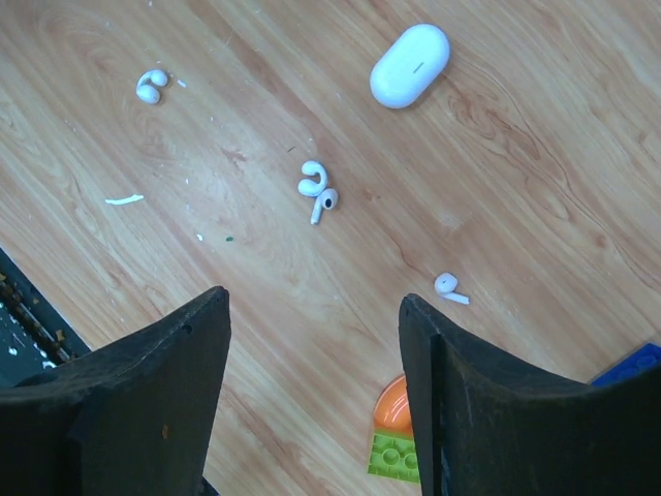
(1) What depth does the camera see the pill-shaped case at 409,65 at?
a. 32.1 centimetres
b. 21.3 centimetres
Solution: a
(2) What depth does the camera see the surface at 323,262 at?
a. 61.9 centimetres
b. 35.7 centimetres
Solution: b
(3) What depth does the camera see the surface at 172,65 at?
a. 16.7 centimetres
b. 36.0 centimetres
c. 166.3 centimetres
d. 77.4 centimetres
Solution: b
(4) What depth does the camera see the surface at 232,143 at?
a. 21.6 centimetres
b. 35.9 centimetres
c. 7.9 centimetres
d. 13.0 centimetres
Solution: b
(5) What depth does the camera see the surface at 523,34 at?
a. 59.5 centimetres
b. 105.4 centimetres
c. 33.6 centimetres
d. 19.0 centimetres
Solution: c
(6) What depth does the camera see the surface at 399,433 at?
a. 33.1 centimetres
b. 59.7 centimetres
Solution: a
